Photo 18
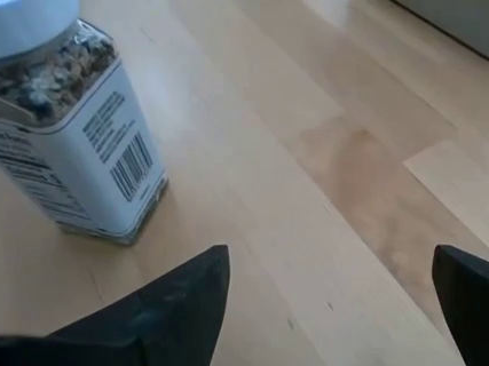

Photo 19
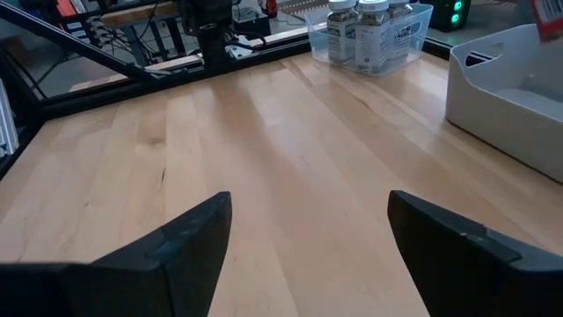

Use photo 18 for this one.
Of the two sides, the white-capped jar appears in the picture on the left.
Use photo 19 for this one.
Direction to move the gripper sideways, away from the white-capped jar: left.
